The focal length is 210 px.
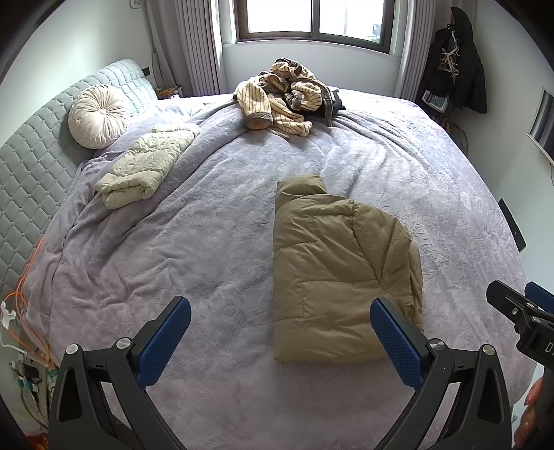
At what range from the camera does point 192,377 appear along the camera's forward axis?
303 mm

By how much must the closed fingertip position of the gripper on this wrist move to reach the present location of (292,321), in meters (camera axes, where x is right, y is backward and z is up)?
(0.021, -0.165, -0.088)

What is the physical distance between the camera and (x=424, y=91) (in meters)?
1.093

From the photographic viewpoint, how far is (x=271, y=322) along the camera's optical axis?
0.369 meters

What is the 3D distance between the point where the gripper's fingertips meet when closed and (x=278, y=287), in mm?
213

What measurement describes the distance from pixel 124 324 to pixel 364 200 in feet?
2.191

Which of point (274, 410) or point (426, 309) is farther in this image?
point (426, 309)

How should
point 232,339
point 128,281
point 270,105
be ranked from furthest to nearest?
point 270,105, point 128,281, point 232,339

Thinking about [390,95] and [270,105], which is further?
[390,95]

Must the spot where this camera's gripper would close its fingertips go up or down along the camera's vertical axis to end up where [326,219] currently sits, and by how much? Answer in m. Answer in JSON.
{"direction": "up", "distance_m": 0.062}

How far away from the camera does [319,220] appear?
349mm

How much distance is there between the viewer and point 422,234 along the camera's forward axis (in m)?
0.467

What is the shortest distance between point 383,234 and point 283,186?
0.215m

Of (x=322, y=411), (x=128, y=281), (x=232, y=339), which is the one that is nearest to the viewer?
(x=322, y=411)

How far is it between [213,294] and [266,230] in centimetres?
18.8

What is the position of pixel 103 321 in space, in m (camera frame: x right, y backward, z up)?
(-0.414, -0.353, -0.203)

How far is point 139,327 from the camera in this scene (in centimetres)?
35.2

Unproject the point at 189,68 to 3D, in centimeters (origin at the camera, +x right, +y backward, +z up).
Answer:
(-71.3, -122.1, 135.7)

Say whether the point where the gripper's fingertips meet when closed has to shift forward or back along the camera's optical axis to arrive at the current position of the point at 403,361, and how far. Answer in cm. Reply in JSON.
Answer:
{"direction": "back", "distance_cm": 5.9}

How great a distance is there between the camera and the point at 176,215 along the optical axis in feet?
1.773

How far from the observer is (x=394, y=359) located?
80 millimetres

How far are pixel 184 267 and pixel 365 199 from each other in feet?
1.594

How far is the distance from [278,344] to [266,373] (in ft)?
0.239

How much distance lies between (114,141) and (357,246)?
1074 mm

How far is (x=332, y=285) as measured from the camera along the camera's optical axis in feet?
1.002

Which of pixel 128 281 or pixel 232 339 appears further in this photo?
pixel 128 281

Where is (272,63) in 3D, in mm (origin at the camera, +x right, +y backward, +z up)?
(-40, -1293, 1369)
